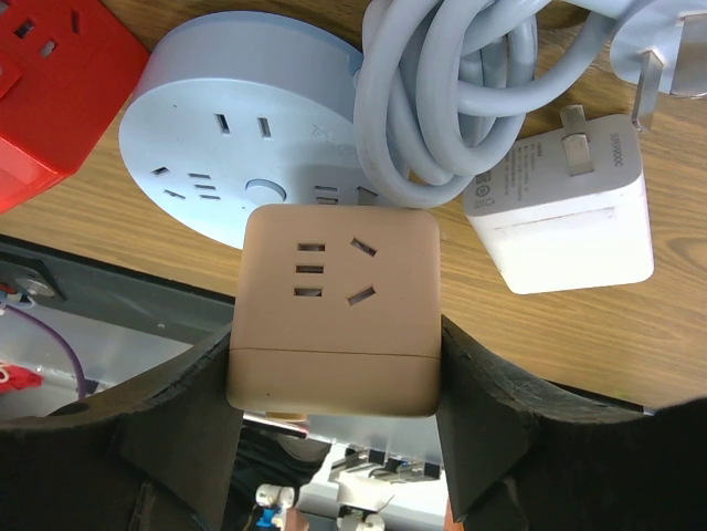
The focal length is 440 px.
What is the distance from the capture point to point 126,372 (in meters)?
0.655

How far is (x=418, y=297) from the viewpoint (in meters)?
0.117

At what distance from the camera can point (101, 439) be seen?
6.2 centimetres

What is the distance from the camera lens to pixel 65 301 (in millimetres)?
411

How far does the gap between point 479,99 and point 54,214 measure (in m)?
0.276

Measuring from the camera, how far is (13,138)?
11.3 cm

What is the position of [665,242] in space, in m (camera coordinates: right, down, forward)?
(0.136, -0.011, 0.189)

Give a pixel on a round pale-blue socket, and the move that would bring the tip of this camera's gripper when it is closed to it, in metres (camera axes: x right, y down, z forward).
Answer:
(232, 133), offset (-0.032, -0.060, -0.016)

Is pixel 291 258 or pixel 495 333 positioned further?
pixel 495 333

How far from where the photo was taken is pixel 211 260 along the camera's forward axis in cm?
28.5

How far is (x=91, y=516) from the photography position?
0.206 feet

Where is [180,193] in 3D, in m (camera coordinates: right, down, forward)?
(-0.066, -0.028, 0.164)

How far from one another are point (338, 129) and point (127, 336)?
447 mm

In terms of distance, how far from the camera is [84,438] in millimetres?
58

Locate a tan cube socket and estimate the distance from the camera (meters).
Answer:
(337, 310), 0.116 meters

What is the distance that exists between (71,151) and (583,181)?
6.02 inches

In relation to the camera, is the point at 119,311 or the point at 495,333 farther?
the point at 119,311

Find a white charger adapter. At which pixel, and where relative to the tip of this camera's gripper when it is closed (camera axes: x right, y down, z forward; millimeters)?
(563, 216), offset (72, -36, -9)

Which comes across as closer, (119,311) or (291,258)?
(291,258)

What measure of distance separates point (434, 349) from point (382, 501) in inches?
44.52
